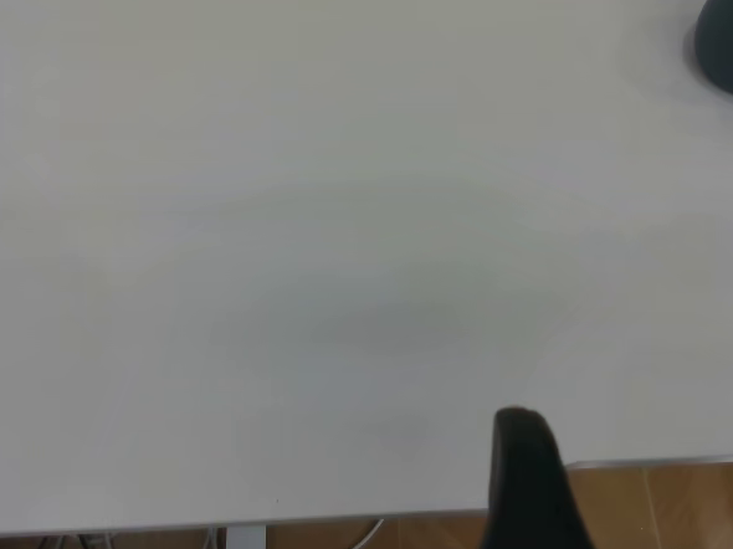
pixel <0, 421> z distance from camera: 44cm.
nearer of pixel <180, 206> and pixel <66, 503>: Pixel <66, 503>.
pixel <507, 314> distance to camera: 47cm.
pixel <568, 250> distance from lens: 49cm.
